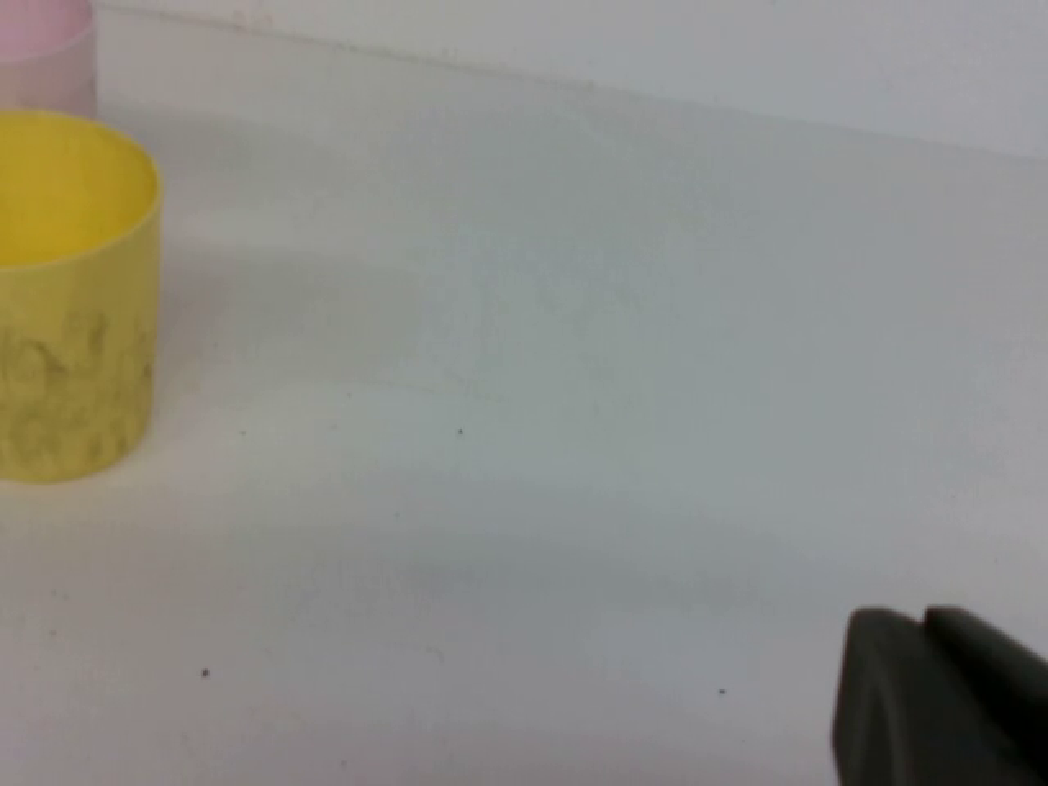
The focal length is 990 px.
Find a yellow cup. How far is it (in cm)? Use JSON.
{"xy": [67, 297], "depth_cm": 24.2}
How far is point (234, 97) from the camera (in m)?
0.485
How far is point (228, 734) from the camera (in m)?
0.248
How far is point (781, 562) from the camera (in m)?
0.322
